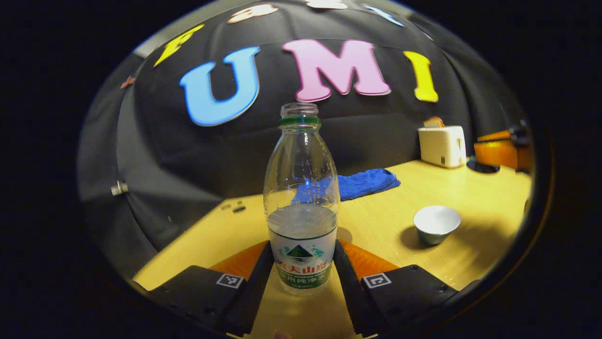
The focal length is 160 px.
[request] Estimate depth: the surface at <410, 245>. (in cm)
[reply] 15.4 cm
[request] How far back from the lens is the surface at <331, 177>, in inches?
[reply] 4.2 in
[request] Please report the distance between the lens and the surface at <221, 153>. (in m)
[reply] 0.537 m
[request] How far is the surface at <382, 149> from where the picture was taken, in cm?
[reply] 55.0 cm
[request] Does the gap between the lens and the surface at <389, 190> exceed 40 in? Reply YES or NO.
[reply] NO
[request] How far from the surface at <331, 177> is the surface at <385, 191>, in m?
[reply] 0.339 m
